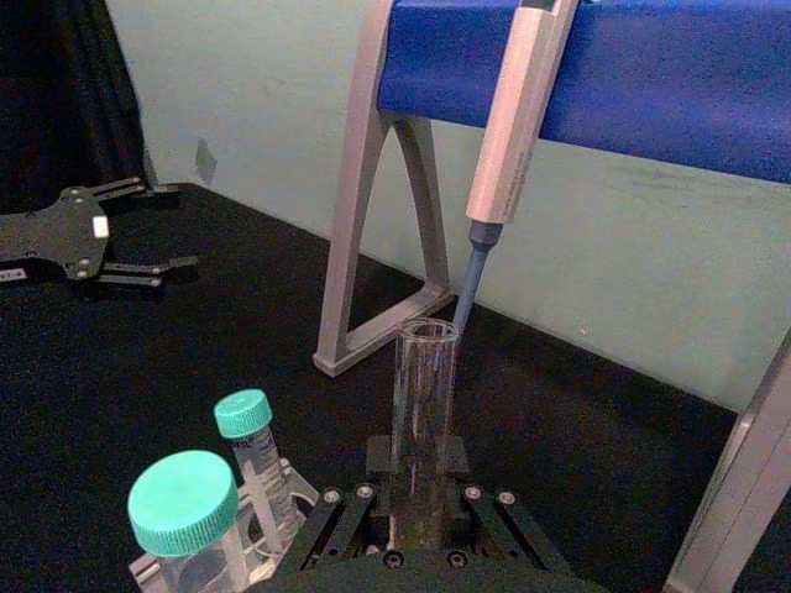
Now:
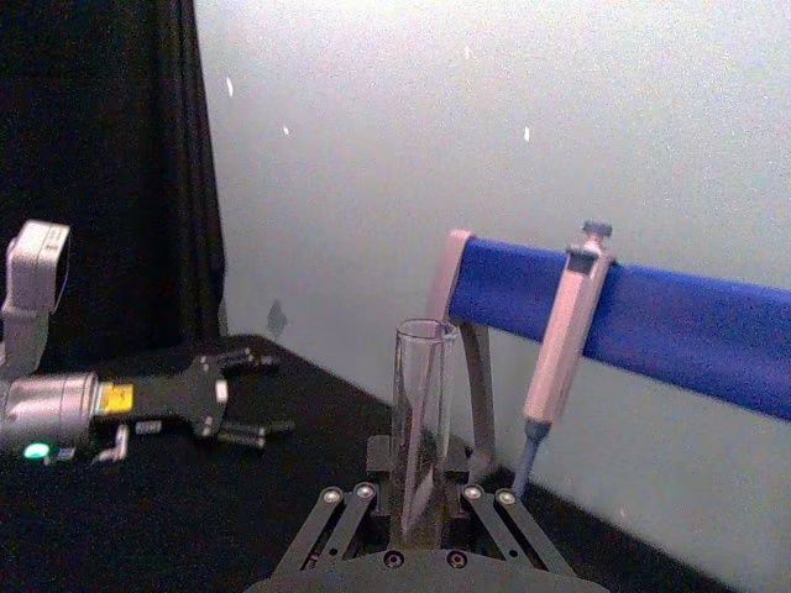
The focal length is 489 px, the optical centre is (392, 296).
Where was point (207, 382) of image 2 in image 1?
[80, 218]
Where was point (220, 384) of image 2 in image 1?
[99, 220]
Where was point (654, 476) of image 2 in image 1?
[617, 287]
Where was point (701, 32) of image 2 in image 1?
out of view
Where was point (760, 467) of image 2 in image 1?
[733, 264]
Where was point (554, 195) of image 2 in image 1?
out of view
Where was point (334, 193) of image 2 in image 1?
out of view
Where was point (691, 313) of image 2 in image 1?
[682, 55]
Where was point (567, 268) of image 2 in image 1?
[521, 5]
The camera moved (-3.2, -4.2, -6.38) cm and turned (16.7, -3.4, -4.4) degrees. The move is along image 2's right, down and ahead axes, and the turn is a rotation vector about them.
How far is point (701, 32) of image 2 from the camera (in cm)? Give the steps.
Same point in image 1: out of view, so can't triangulate
Depth by eye ~ 35.9 cm
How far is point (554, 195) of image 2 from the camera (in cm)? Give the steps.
Same point in image 1: out of view, so can't triangulate
Depth by eye ~ 46.4 cm
